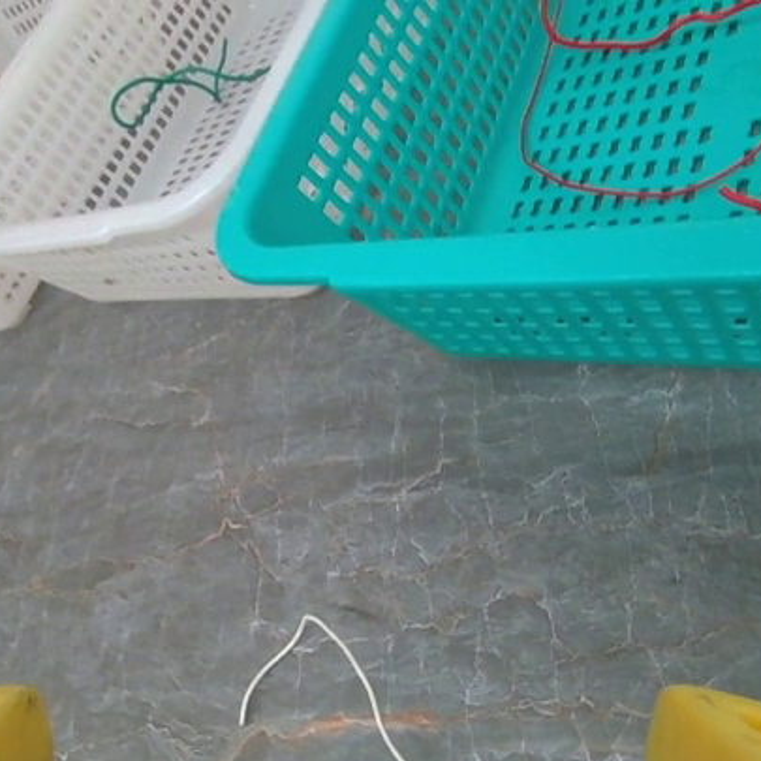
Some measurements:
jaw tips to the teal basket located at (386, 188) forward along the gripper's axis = 23.8cm.
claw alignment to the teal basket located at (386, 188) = Right 1.5cm; up 3.7cm.
